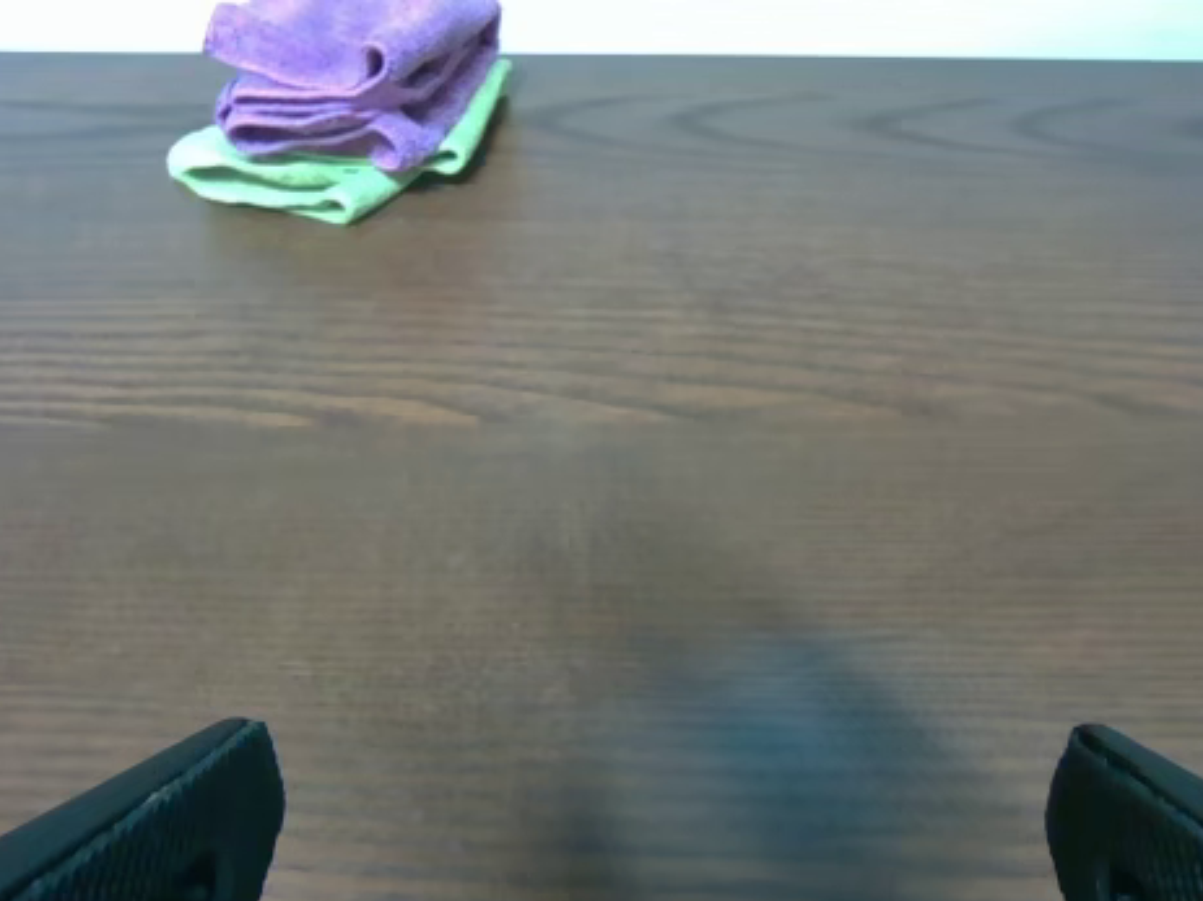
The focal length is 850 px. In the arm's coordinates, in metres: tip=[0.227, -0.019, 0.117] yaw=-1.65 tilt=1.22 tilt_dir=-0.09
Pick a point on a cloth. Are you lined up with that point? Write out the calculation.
Cloth: pixel (367, 68)
Where the gripper would land if lowered vertically: below the image
Error right in the image ≈ -0.132 m
Error up in the image ≈ 0.359 m
Image right, in the arm's axes = (cos(yaw), sin(yaw)) = (cos(-1.65), sin(-1.65)) = (-0.079, -0.997)
Image up, in the arm's axes = (-sin(yaw), cos(yaw)) = (0.997, -0.079)
Move = error right × image right + error up × image up = -0.132 × (-0.079, -0.997) + 0.359 × (0.997, -0.079) = (0.368, 0.103) m
Target = tip + move = (0.227, -0.019) + (0.368, 0.103) = (0.595, 0.084) m
Length of the move = √(0.368² + 0.103²) = 0.382 m
Lined up (within 0.02 m)? 0.382 ≥ 0.02, so no
